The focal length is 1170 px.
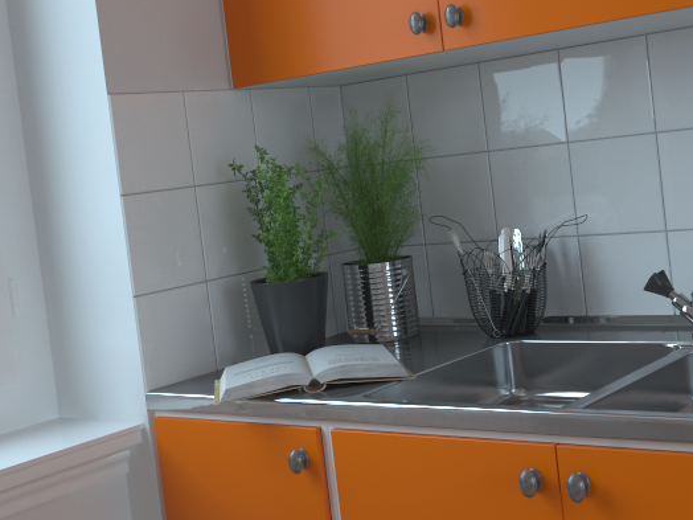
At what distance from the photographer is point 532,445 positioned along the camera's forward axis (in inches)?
65.4

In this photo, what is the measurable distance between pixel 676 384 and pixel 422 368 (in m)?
0.43

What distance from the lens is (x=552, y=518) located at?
166cm

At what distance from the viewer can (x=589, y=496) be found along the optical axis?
162 cm

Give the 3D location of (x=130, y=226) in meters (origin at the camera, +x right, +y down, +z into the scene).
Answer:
(-0.40, -0.06, 2.16)

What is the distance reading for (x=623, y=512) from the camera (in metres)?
1.59

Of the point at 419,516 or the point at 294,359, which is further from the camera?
the point at 294,359

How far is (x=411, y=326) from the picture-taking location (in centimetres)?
243

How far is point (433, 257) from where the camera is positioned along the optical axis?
8.37ft

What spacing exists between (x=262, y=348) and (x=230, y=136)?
0.44 meters

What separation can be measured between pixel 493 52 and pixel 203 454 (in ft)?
2.99

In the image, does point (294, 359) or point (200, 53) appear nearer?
point (294, 359)

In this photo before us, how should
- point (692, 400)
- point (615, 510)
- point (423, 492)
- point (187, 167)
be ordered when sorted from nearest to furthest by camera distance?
point (615, 510) < point (423, 492) < point (692, 400) < point (187, 167)

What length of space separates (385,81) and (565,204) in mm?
508

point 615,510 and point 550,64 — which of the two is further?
point 550,64

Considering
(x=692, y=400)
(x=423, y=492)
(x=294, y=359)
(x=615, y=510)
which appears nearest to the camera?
(x=615, y=510)

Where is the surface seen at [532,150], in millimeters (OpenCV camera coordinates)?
(376, -222, 2356)

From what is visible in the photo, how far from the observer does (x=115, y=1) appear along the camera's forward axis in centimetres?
215

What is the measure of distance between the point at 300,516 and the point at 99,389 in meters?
0.52

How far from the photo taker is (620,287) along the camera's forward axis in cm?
228

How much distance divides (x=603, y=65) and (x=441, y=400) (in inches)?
28.3

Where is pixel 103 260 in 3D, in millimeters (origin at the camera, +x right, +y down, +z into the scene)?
(-453, -1, 2200)

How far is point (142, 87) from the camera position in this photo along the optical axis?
220cm
